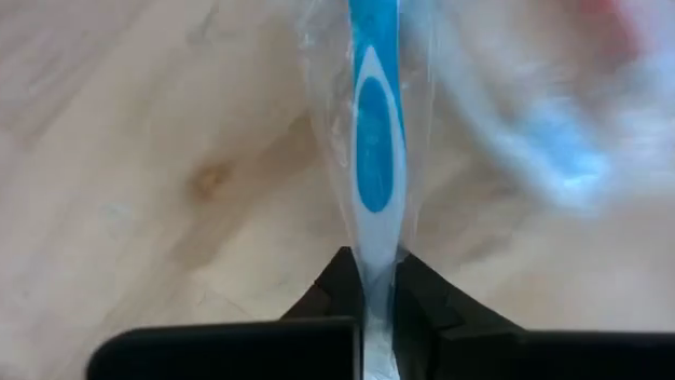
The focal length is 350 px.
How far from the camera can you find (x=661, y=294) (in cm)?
12.9

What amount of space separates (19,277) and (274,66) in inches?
4.54

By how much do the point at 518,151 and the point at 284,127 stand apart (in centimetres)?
7.0

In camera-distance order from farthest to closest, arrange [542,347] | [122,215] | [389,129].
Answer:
[122,215]
[389,129]
[542,347]

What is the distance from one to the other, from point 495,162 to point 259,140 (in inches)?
2.85

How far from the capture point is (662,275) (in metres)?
0.126

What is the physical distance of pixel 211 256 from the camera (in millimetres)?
119

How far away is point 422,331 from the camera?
2.66 inches

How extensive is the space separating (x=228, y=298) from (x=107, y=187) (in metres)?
0.054

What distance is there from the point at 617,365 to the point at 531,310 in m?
0.109

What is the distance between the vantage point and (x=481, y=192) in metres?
0.112

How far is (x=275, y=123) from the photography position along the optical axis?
0.330 feet

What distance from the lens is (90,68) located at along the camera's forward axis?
96 millimetres

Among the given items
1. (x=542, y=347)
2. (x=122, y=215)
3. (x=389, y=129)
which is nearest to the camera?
(x=542, y=347)

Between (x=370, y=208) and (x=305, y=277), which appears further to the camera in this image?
(x=305, y=277)

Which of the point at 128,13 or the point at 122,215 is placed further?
the point at 122,215

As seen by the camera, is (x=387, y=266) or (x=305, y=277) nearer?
(x=387, y=266)

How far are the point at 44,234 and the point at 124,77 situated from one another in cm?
6.2

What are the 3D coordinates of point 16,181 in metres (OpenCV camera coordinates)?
(-0.098, -0.002, 0.108)

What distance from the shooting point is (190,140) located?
0.340 ft

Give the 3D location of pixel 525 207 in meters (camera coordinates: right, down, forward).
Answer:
(0.062, 0.006, 0.114)

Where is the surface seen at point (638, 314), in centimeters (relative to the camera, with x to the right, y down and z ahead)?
(11.8, 4.9, 13.3)

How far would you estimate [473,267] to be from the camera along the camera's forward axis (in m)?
0.123
